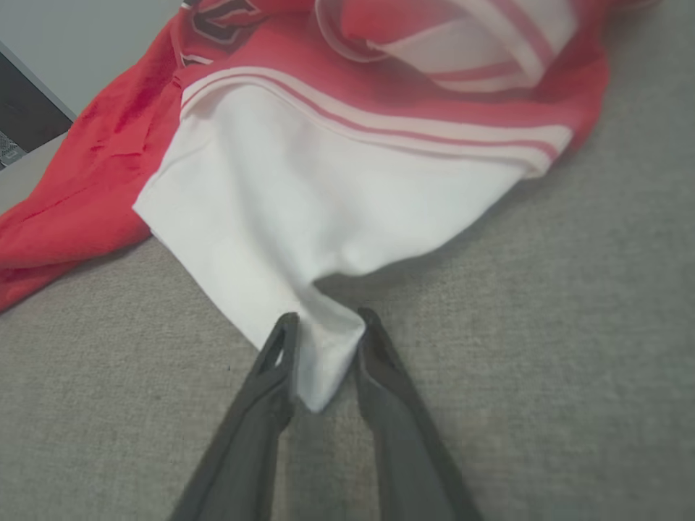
Operator: Is the spot at pixel (146, 87) nearer the camera than the spot at pixel (289, 200) is? Reply YES or NO.
Robot: NO.
Operator: How much more distant than the spot at pixel (633, 462) is the point seen at (323, 238), in metres?
Robot: Something like 0.031 meters.
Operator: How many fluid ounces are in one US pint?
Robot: There are 16 US fluid ounces in one US pint.
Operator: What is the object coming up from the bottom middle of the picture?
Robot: It is a dark two-fingered gripper.
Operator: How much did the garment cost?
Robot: Can't tell from the photo
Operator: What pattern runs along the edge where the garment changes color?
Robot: Red and white stripes
